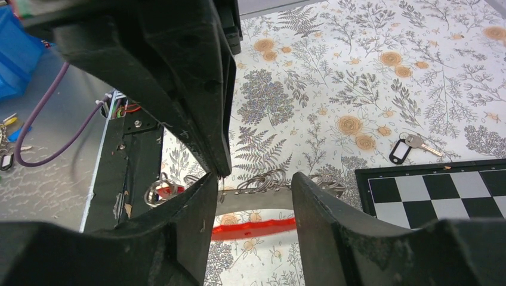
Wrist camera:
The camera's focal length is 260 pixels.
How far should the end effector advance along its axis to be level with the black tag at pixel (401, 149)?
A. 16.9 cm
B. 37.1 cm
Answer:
A.
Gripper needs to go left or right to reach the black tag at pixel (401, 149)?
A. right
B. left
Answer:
A.
